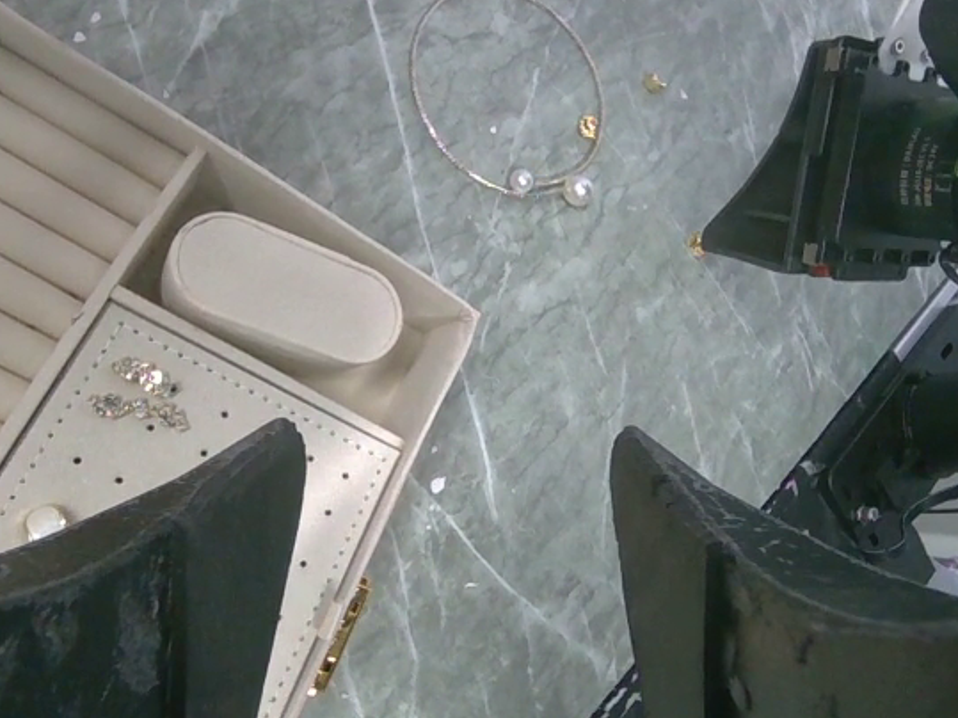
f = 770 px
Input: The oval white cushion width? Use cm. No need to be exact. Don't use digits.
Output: four centimetres
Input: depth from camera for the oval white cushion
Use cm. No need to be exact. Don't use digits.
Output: twenty-three centimetres
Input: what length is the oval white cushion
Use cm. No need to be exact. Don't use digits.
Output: seven centimetres
